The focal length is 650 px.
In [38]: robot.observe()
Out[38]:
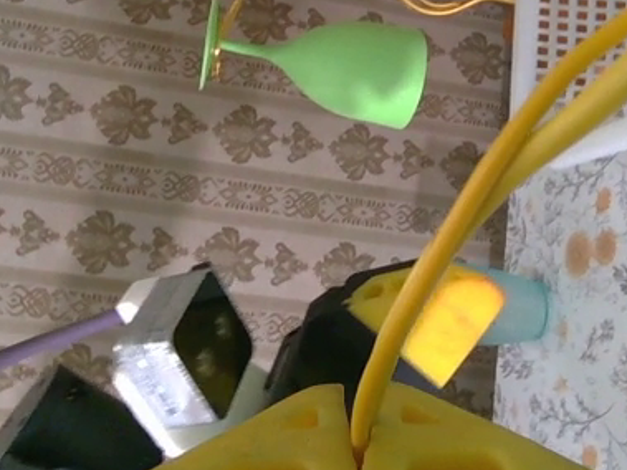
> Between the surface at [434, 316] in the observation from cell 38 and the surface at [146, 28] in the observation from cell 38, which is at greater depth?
the surface at [146, 28] in the observation from cell 38
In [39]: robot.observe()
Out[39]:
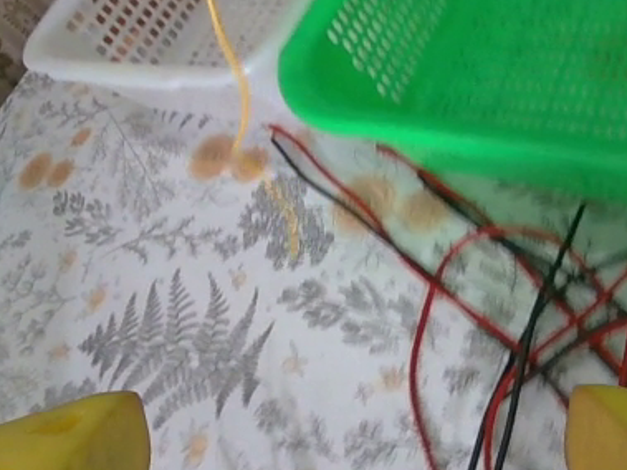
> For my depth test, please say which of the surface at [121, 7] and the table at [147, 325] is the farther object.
the surface at [121, 7]
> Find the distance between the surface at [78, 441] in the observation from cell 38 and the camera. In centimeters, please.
26.9 cm
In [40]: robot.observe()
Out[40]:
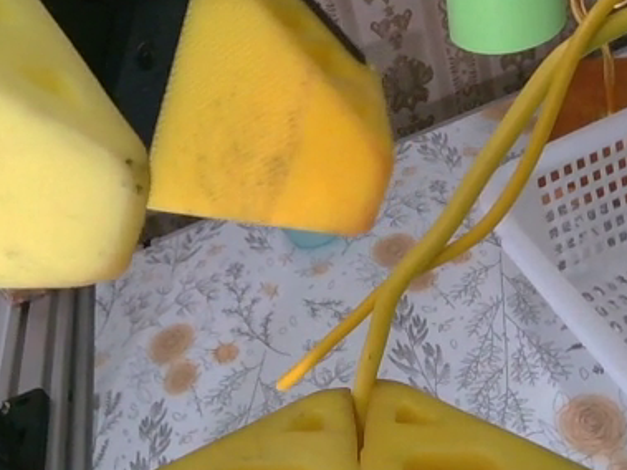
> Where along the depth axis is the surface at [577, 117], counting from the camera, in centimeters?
58.4 cm
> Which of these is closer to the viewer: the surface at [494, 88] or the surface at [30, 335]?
the surface at [30, 335]
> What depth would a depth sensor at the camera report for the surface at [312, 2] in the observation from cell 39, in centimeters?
34.5 cm
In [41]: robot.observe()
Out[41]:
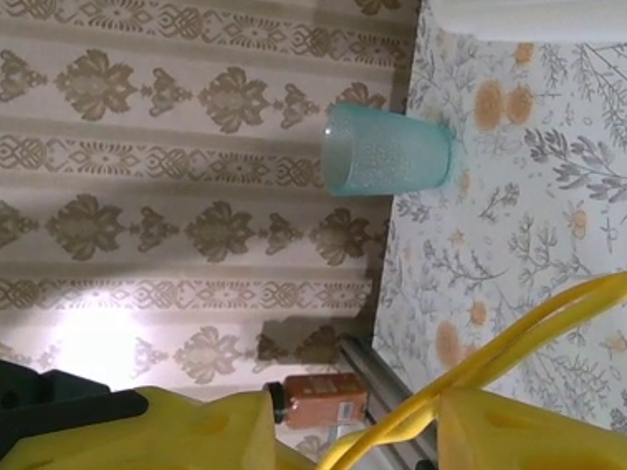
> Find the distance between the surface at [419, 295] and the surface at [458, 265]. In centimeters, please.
7.6 cm
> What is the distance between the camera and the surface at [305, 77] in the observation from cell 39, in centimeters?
33.5 cm
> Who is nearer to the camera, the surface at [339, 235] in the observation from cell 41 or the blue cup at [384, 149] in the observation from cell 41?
the blue cup at [384, 149] in the observation from cell 41
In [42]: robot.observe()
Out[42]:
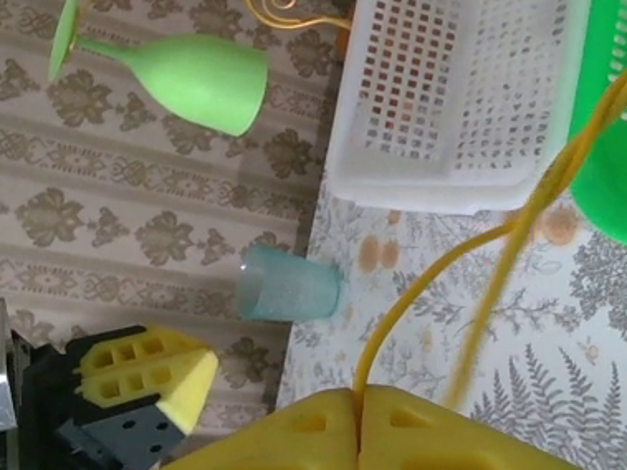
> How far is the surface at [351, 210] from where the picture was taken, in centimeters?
72.5 cm
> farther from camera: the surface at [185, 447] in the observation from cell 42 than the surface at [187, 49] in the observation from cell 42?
yes
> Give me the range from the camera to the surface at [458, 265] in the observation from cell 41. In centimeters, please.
53.2 cm
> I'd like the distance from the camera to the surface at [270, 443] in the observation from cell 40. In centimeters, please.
7.7 cm
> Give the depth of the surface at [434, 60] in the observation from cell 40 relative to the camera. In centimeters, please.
71.4 cm
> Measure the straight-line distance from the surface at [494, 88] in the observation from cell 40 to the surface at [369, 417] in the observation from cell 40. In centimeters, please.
73.5 cm
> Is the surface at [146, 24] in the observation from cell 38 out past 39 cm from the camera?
yes
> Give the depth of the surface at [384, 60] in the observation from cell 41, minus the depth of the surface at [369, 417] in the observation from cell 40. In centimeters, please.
61.4 cm
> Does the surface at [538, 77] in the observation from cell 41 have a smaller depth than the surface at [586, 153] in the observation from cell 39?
no
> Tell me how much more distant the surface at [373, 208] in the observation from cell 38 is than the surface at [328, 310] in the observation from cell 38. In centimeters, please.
47.0 cm
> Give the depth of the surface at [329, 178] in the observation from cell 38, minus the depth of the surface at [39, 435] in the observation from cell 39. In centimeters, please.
66.8 cm
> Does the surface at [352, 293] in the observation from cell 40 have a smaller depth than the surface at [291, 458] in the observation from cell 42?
no
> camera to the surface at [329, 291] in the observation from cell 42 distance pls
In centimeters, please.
70.7 cm
